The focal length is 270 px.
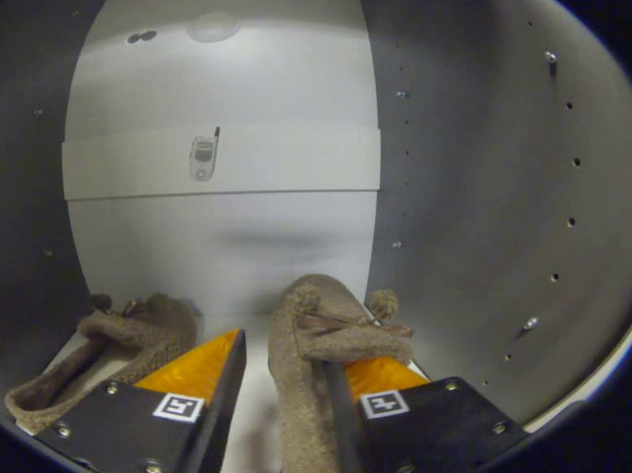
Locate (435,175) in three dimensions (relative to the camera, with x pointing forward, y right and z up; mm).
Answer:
(176, 88, 49)

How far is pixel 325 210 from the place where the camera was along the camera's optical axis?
26.3cm

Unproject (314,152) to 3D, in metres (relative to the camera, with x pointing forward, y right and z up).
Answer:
(0.242, 0.000, 0.091)

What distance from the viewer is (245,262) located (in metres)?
0.262

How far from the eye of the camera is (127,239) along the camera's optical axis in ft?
0.734

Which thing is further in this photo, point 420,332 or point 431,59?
point 420,332

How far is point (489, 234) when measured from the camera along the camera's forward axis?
0.132m

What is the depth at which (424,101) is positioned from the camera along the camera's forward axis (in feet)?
0.556

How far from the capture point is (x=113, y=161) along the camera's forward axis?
196 mm

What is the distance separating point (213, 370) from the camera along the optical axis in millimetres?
94

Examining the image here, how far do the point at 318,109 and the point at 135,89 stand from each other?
0.189 m

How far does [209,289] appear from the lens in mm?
263

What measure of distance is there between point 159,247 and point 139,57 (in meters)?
0.239

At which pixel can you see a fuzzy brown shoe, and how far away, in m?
[300,378], 0.102 m

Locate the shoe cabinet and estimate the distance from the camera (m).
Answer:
(492, 166), 0.123 m

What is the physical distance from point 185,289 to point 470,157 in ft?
0.949

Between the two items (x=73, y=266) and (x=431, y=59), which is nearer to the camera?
(x=431, y=59)

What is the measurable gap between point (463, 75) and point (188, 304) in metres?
0.345
